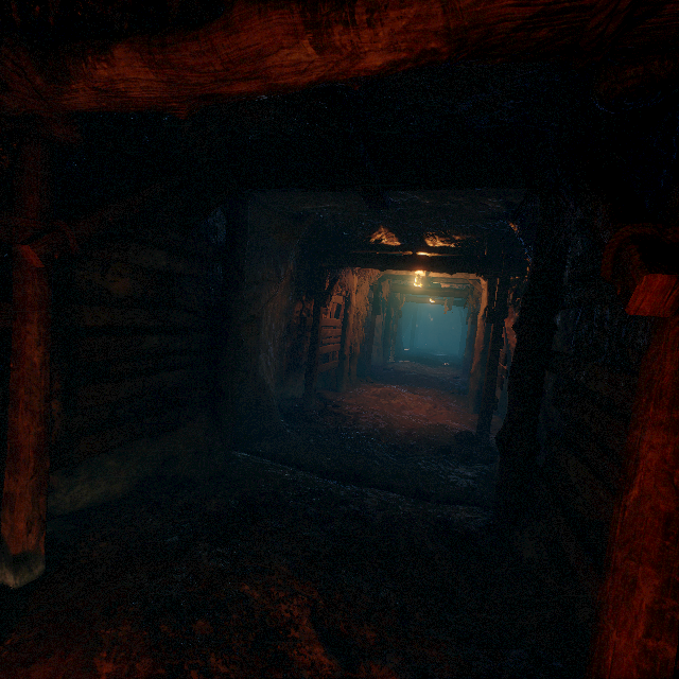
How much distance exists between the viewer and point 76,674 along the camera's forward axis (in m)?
2.18

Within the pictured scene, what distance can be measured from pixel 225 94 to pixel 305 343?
7.58 meters

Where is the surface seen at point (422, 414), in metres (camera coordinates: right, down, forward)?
(2.37, 2.13, 9.68)

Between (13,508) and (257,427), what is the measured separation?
3860mm

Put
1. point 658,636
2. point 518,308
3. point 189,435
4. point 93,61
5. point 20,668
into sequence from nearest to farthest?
point 658,636 → point 93,61 → point 20,668 → point 189,435 → point 518,308

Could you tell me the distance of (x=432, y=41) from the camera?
1370 millimetres

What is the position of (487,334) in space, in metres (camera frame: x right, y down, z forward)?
(4.20, -0.14, 9.64)

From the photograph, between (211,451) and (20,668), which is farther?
(211,451)

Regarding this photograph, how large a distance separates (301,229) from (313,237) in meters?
1.06

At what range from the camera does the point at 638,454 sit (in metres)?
1.46

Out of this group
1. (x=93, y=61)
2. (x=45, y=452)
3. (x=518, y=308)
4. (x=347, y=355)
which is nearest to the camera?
(x=93, y=61)

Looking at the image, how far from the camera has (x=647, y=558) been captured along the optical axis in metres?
1.40

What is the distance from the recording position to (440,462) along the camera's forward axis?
6211 mm

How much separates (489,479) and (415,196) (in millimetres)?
4679

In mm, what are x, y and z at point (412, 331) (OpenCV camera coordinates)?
(6221, -681, 29062)

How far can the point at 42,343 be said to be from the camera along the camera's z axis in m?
2.81

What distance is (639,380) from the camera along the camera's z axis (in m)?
1.50

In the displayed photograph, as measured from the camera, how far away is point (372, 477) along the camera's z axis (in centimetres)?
550

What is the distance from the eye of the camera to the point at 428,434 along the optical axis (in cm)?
761

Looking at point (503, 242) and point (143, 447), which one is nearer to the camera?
point (143, 447)

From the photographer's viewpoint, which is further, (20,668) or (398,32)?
(20,668)

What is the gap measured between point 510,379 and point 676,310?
285 cm

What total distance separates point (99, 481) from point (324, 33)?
4.90 metres
